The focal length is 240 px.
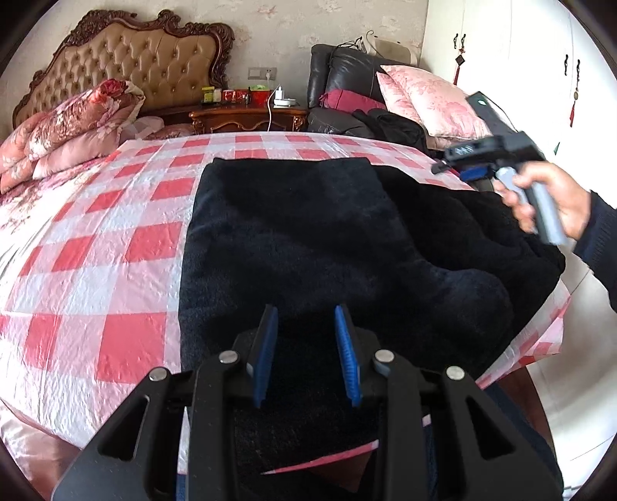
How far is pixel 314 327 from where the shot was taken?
0.130m

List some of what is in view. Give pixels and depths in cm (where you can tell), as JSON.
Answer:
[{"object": "folded floral quilt", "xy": [69, 127]}, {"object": "wooden nightstand", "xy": [246, 115], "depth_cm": 96.0}, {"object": "tufted headboard", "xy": [142, 58]}, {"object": "black leather chair", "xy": [347, 73], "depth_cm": 98.3}, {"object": "pink pillow", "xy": [428, 100], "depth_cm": 74.3}, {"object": "red-and-white checked bed sheet", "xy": [115, 239], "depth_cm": 18.7}]

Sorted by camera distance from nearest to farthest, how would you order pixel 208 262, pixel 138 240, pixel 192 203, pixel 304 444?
1. pixel 304 444
2. pixel 208 262
3. pixel 138 240
4. pixel 192 203

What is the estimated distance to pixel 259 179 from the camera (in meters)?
0.219

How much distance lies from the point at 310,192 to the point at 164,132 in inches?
48.62

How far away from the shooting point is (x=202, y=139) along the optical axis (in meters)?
0.441

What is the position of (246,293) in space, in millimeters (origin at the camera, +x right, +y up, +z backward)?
(-38, -24, -139)

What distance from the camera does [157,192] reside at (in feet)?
0.854

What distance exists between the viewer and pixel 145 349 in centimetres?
12.2

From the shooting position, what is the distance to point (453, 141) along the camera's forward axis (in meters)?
0.791

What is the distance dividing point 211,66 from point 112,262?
56.97 inches

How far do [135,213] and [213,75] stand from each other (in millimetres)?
1359

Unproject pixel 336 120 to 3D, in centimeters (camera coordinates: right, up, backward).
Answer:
(10.6, 50.4, -79.5)

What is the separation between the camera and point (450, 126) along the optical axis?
0.722m

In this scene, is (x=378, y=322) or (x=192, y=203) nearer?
(x=378, y=322)

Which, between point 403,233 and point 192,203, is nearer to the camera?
point 403,233

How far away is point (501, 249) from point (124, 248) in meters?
0.397

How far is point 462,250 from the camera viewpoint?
0.690ft
